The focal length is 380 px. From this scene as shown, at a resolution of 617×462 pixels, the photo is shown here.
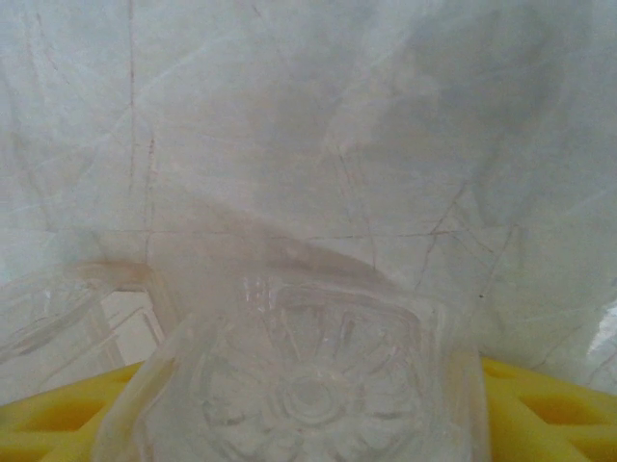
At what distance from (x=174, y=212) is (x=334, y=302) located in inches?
2.05

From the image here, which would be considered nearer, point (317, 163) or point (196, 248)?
point (317, 163)

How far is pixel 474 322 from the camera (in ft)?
0.283

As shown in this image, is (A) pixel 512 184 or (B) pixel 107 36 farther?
(B) pixel 107 36

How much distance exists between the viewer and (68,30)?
9.7cm

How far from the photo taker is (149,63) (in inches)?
3.61

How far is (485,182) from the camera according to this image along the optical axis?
74mm

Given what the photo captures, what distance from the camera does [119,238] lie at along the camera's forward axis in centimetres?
12.1

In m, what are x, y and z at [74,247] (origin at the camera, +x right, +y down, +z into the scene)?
(-0.080, 0.005, 0.132)

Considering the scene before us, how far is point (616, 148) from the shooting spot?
0.064 meters

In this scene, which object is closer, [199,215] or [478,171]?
[478,171]

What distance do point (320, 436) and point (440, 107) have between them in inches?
2.56

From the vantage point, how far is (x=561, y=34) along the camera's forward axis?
0.200ft

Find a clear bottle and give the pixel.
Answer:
(308, 385)

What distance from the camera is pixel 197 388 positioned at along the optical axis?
76 millimetres

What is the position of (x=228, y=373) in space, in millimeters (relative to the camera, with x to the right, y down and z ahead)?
(-16, 29, 78)

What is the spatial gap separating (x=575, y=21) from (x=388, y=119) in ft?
0.107

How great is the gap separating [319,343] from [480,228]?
42 millimetres
